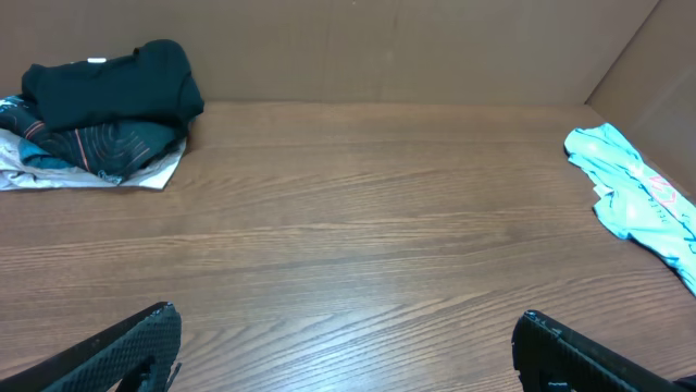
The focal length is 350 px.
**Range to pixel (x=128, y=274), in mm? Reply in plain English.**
The distance between the lens and pixel (x=128, y=274) is 497 millimeters.

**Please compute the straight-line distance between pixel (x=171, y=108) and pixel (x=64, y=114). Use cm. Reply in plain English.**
The distance separating pixel (x=171, y=108) and pixel (x=64, y=114) is roughly 14.5 centimeters.

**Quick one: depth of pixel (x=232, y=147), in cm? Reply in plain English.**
Pixel (x=232, y=147) is at a depth of 70.8 centimeters.

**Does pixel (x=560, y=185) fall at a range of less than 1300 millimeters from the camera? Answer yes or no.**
Yes

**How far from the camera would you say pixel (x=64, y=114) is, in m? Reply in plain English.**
Pixel (x=64, y=114) has a depth from the camera of 0.520 meters.

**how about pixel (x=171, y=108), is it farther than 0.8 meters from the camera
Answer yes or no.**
No

